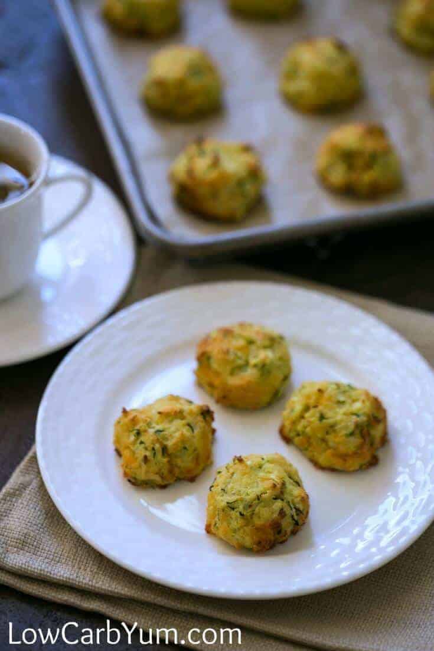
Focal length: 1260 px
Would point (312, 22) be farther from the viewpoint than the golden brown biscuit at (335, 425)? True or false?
True
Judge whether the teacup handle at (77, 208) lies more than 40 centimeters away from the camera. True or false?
True
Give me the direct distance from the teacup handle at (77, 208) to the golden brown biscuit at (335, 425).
About 20.2 centimeters apart.
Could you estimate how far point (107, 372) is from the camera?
The depth is 63.4 centimeters.
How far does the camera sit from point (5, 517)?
Around 59.3 centimeters.
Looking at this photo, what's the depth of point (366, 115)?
Estimated at 81.1 centimeters.
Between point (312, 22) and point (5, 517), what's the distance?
Close to 44.3 centimeters.
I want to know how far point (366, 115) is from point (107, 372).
They're about 28.1 centimeters apart.
